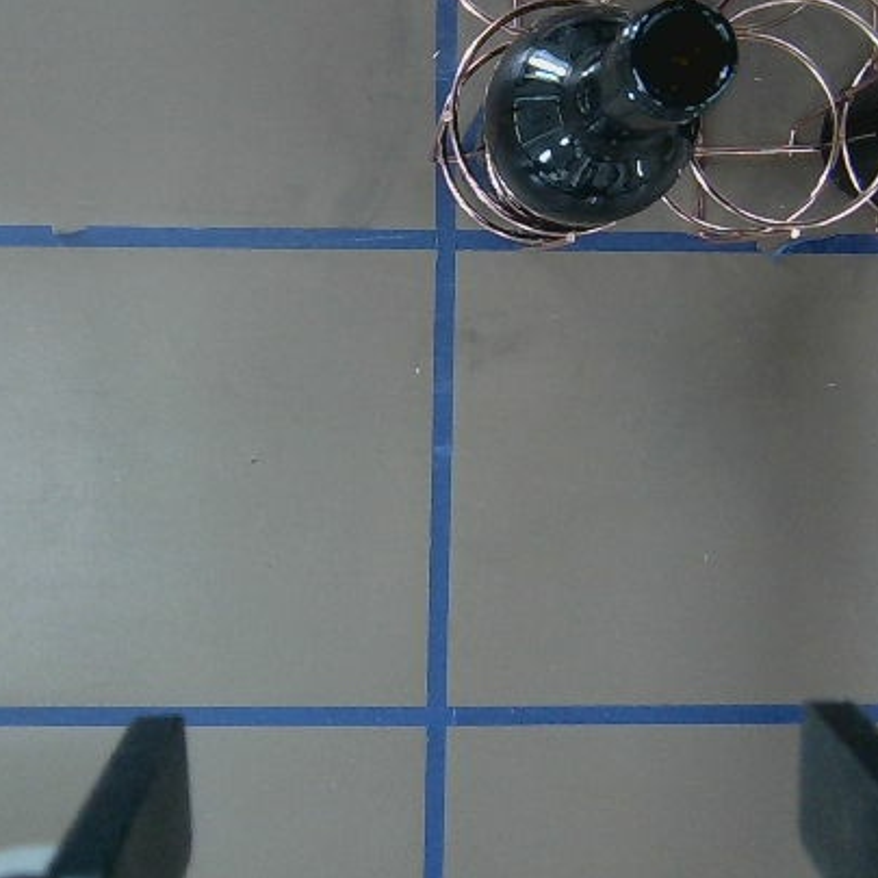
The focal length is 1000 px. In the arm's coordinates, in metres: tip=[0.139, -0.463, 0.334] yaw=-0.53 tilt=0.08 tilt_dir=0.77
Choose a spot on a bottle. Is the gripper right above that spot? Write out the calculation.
Bottle: at (584, 163)
Going straight down, the gripper lands at: (426, 465)
Offset right in the picture ≈ 0.046 m
Offset up in the picture ≈ 0.116 m
Picture right, in the arm's axes = (cos(yaw), sin(yaw)) = (cos(-0.53), sin(-0.53)) = (0.863, -0.506)
Picture up, in the arm's axes = (-sin(yaw), cos(yaw)) = (0.506, 0.863)
Move = offset right · picture right + offset up · picture up = 0.046 · (0.863, -0.506) + 0.116 · (0.506, 0.863) = (0.098, 0.077) m
New position = tip + move = (0.139, -0.463) + (0.098, 0.077) = (0.237, -0.386) m
Length of the move = √(0.098² + 0.077²) = 0.125 m
Lined up (within 0.02 m)? 0.125 ≥ 0.02, so no
